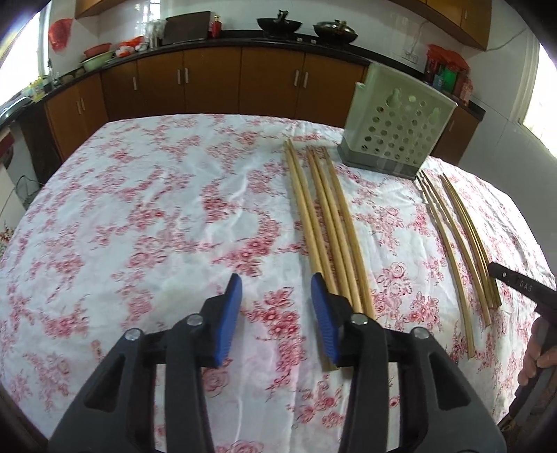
In camera coordinates, pixel [441, 189] has a depth of 0.27 m.
From the lens, pixel [185, 97] is about 1.13 m away.
Seen from the camera, pixel [262, 161] lies at a depth of 0.24 m.
